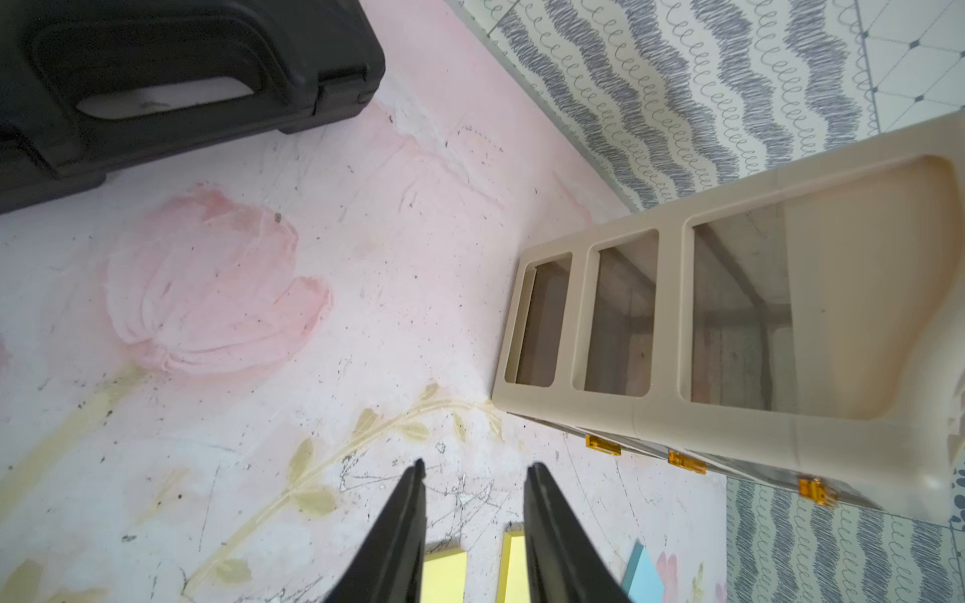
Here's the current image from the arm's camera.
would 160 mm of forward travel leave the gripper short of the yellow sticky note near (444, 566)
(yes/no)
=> no
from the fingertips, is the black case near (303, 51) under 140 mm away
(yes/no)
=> no
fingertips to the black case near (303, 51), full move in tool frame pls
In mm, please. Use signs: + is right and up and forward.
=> [-96, 116, 164]
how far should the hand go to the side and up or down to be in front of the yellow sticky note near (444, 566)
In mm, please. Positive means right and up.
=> [-24, -205]
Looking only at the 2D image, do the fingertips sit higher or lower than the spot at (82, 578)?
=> higher
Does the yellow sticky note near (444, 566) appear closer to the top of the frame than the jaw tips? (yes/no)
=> no
